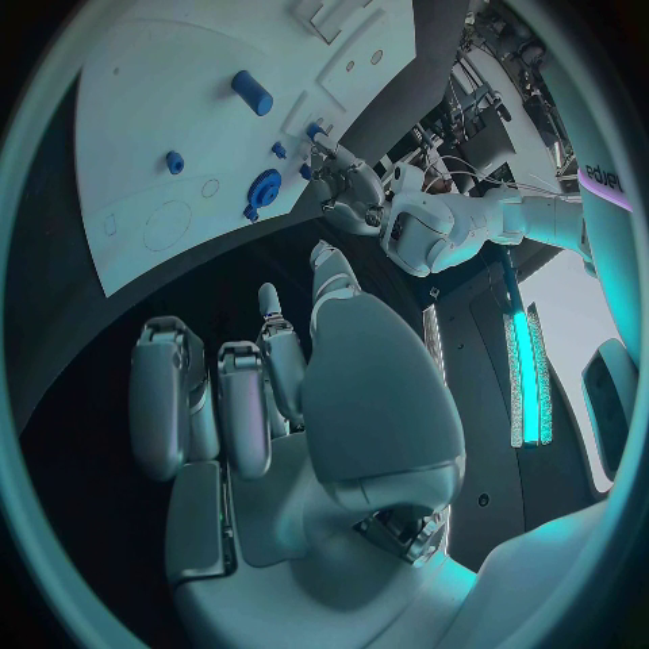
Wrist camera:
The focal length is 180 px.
### Does the point at <218, 171> lie beyond 0.3 meters of the camera? Return JSON.
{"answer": false}

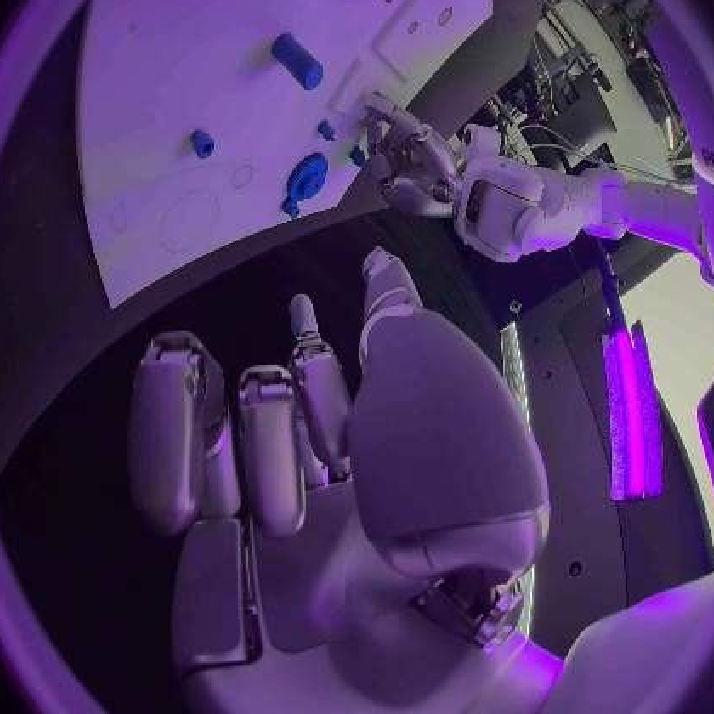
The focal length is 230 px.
### Does the point at <269, 99> lie beyond 0.09 meters of the camera? Return JSON.
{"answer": true}

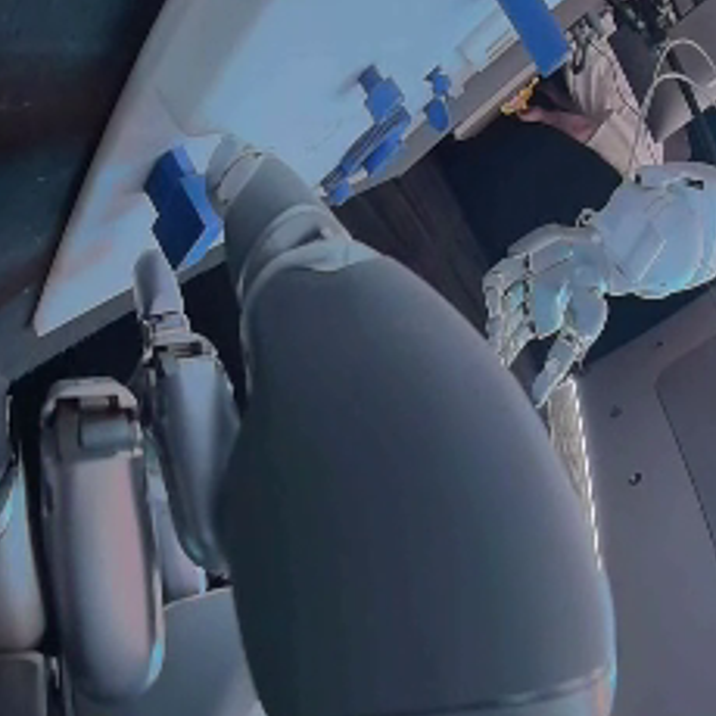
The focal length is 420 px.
### Does the point at <642, 331> lie beyond 1 meter of the camera? Return JSON.
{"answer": true}

